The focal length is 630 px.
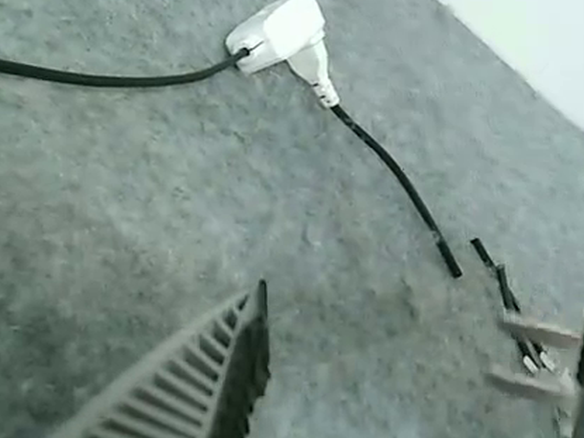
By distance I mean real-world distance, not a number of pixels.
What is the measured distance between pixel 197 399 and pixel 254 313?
0.021 meters

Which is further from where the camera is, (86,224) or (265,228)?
(265,228)

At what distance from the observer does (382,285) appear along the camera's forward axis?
1.019 feet

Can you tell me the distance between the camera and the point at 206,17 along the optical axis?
0.293m

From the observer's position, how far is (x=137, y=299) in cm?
21.2

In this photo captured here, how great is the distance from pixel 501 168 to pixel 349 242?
0.741 feet

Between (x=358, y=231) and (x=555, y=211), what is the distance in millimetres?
287

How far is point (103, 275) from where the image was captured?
0.207 m

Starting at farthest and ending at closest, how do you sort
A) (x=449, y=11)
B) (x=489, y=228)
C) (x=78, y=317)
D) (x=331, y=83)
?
(x=449, y=11), (x=489, y=228), (x=331, y=83), (x=78, y=317)

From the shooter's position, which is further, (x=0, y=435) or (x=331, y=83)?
(x=331, y=83)

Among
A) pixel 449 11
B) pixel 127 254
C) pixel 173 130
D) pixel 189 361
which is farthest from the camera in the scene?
pixel 449 11

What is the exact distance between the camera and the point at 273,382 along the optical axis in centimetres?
23.9

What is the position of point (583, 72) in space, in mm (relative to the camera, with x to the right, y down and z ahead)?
(287, -144, 605)

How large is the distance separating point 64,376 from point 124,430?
11.2 centimetres

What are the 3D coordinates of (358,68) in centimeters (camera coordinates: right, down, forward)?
(4.0, -9.1, 37.8)

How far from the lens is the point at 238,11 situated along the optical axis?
0.312 metres

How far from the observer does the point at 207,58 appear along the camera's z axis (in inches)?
11.14

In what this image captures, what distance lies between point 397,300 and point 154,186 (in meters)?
0.140

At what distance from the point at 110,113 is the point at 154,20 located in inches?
2.27

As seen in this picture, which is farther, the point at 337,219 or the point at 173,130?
the point at 337,219

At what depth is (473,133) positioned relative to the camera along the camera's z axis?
468mm

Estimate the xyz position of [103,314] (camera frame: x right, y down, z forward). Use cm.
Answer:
(-5.8, 2.9, 20.2)

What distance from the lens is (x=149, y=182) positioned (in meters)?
0.234
